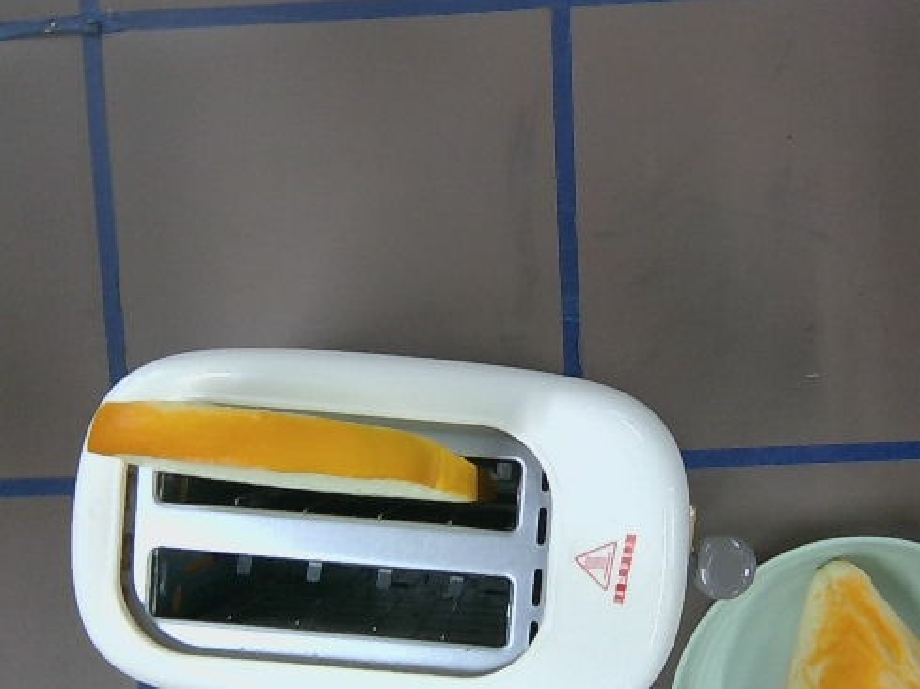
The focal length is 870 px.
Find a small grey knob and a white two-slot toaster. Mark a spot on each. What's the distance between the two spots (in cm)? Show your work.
Small grey knob: at (721, 561), depth ≈ 31.9 cm
White two-slot toaster: at (522, 607), depth ≈ 30.8 cm
Offset in the image plane ≈ 7.4 cm
Depth offset = 31.9 − 30.8 = 1.1 cm
Straight-line distance = √(offset in the image plane² + depth offset²) = √(7.4² + 1.1²) = 7.5 cm
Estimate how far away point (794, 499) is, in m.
0.467
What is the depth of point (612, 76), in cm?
44.5
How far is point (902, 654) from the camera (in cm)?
43.3
